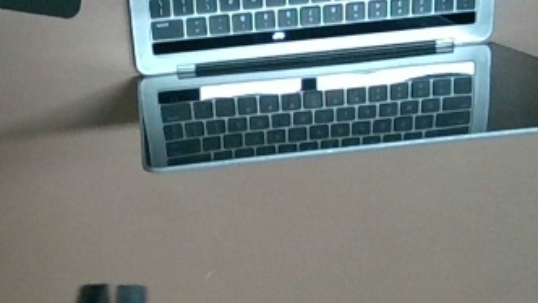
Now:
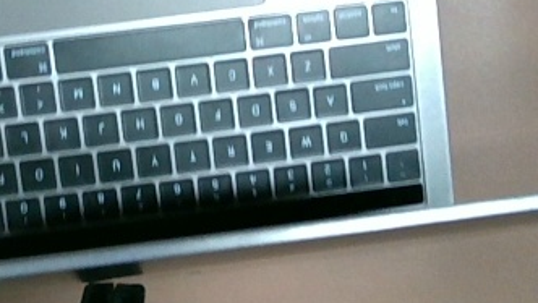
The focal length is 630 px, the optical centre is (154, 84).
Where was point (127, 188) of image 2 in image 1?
[303, 8]
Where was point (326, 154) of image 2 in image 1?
out of view
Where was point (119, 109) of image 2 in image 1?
out of view
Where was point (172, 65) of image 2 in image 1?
out of view
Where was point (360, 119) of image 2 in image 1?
out of view
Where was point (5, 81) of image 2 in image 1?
out of view
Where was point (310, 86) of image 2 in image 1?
out of view
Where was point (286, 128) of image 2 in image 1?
out of view
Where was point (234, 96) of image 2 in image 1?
out of view
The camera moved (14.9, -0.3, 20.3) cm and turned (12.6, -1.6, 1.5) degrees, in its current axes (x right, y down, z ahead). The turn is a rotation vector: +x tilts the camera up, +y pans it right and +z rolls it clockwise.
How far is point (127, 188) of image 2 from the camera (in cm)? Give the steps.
Same point in image 1: (303, 8)
Lens distortion: small
With the camera's turn undone = (303, 8) rotated by (-12.6, 1.6, -1.5) degrees = (321, 143)
Parallax in x = 321 - 127 = 194 px
Pixels from centre = 321 - 154 = 167 px
Depth = (focal length * move right - pixels from centre * move ahead) / parallax = (630 * 14.9 - 167 * 20.3) / 194 = (9387 - 3390.1) / 194 = 5996.9 / 194 = 30.9 cm
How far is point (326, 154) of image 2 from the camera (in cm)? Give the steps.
Same point in image 1: out of view, so can't triangulate
Estimated depth ≈ 30.9 cm
